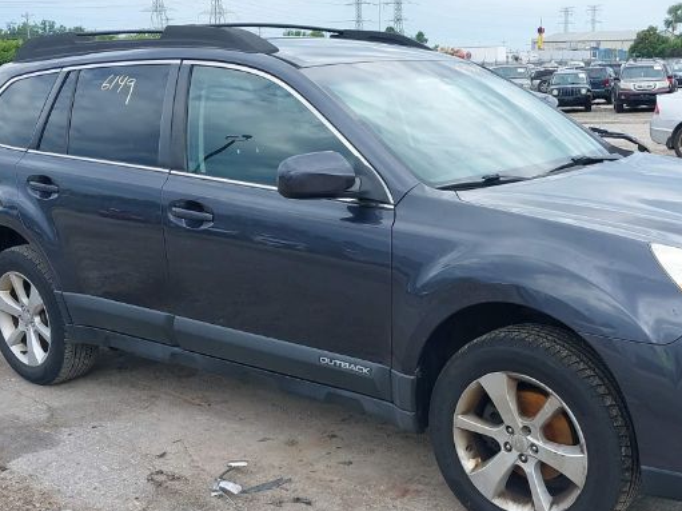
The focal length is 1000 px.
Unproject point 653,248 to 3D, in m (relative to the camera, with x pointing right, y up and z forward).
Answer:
(1.01, 0.02, 3.17)

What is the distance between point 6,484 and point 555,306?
99.3 inches

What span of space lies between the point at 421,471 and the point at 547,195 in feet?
4.32

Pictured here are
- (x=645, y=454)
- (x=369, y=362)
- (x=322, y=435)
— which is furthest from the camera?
(x=322, y=435)

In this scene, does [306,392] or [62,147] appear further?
[62,147]

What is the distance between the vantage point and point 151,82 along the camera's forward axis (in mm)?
4715

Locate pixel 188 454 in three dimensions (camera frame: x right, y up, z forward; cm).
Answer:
(-68, -90, 453)

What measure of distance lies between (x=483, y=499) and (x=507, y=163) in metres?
1.40

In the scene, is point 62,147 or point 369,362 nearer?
point 369,362

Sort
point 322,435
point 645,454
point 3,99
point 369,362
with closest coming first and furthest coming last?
point 645,454 → point 369,362 → point 322,435 → point 3,99

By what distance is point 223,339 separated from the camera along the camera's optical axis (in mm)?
4355

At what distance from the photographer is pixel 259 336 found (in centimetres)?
420

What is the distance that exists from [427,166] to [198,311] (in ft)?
4.15

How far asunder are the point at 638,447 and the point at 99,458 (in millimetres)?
2500

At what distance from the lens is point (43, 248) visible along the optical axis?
518 centimetres

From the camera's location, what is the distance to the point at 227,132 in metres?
4.37

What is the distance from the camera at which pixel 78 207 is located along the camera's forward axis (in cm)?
490

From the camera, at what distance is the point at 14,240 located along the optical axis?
18.4ft

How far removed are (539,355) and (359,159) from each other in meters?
1.08

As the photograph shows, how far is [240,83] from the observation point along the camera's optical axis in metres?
4.35

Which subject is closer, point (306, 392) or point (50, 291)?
point (306, 392)

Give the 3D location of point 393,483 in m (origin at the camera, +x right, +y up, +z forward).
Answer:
(0.21, -0.94, 4.09)

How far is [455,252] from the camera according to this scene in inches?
138
